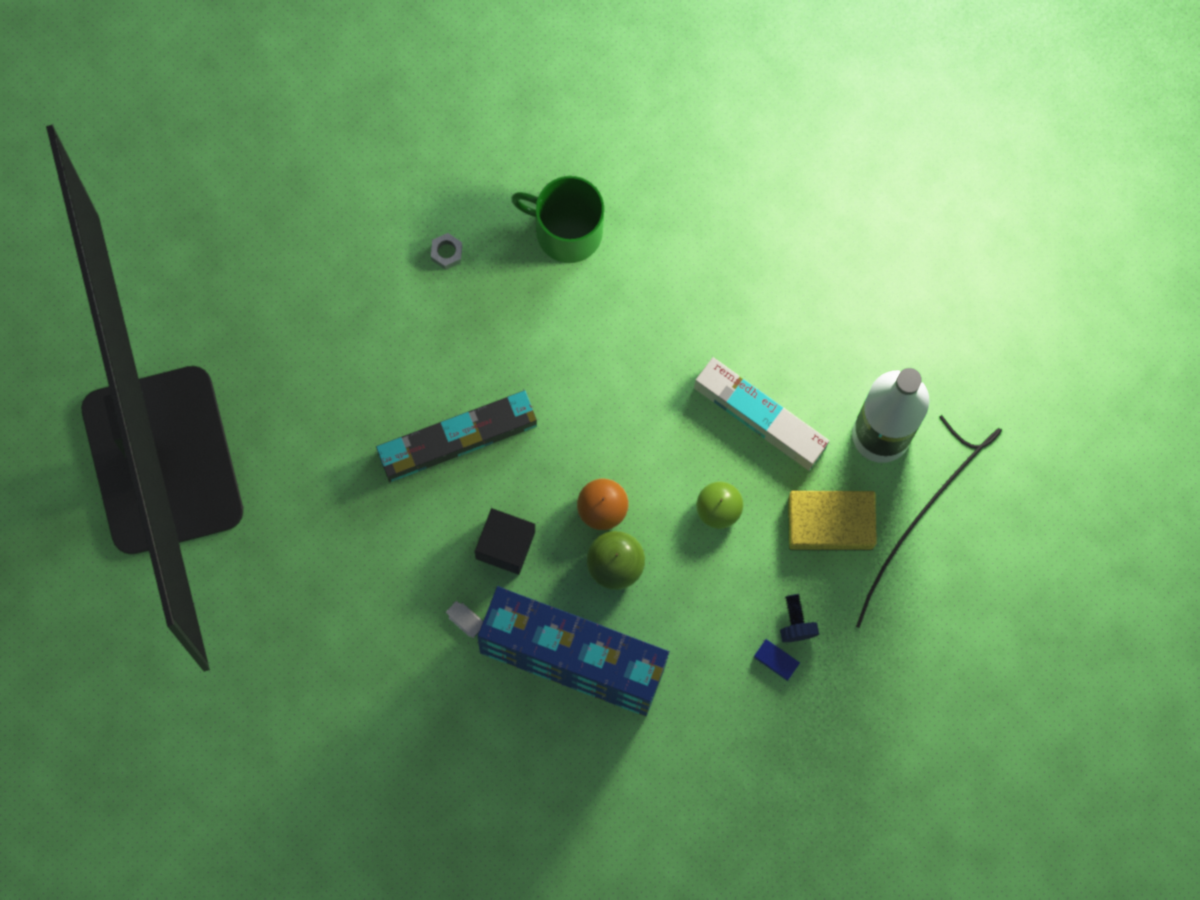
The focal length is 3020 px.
What distance is the mug near (566, 218) from the camera at (meters)? No need to be exact. Answer in JSON. -> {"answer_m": 3.9}
From the plug near (465, 619), how far is the block near (776, 659) (meters)? No need to be exact. Answer in JSON. -> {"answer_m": 0.4}
what is distance between the monitor near (152, 433) and the mug near (566, 218)
[meters] No need to be exact. Answer in JSON. -> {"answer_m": 0.6}
So how far away from us is the block near (776, 659) in this picture (meters)? No need to be exact. Answer in JSON. -> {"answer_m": 3.8}
